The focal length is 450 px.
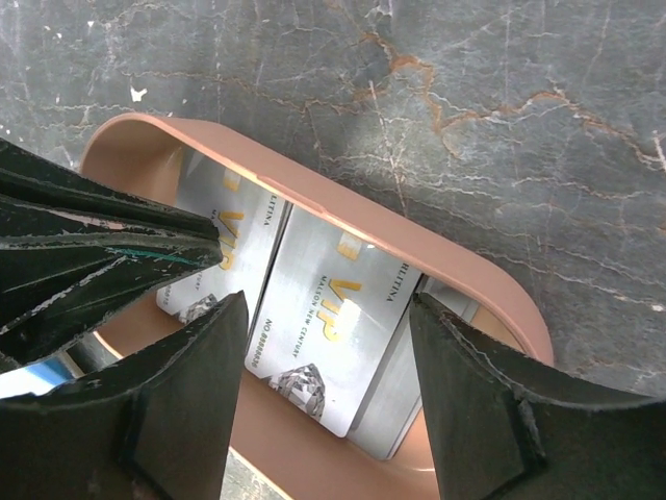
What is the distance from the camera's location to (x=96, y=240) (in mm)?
140

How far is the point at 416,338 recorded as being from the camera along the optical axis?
0.140 m

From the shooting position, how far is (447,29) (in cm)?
14.6

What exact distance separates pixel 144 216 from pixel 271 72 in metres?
0.075

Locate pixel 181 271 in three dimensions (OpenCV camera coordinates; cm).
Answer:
(-5.8, 0.8, 17.3)

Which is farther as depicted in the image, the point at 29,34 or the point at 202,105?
the point at 29,34

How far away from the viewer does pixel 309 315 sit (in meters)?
0.176

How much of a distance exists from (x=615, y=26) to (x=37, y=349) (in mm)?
211

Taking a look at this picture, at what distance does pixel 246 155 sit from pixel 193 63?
0.074 m

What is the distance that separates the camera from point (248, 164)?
14.3 cm

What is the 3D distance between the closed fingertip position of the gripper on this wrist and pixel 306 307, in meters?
0.029

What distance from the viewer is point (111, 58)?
8.65 inches

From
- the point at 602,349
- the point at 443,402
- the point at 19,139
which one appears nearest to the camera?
the point at 443,402

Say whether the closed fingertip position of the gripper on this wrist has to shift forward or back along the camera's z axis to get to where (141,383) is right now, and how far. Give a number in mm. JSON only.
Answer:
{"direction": "back", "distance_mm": 75}

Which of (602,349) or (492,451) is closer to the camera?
(492,451)

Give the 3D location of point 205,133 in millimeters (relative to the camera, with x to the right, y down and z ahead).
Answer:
(-45, -41, 158)

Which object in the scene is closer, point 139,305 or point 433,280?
point 433,280

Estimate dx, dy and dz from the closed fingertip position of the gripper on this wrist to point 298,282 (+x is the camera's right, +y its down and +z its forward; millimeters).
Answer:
(-12, -4, 26)

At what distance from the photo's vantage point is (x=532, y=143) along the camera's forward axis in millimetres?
140

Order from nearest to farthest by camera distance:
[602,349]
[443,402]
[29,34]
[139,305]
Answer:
[443,402] → [602,349] → [139,305] → [29,34]

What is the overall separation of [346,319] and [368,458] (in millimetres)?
59

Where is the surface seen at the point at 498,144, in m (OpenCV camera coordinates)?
(0.054, -0.034, 0.145)

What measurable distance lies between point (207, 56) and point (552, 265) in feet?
0.525

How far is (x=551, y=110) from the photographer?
13.6 centimetres

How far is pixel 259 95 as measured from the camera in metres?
0.184

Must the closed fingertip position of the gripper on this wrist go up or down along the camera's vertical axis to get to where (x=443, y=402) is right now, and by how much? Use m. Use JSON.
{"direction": "down", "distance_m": 0.019}

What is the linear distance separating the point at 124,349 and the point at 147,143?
0.289 feet
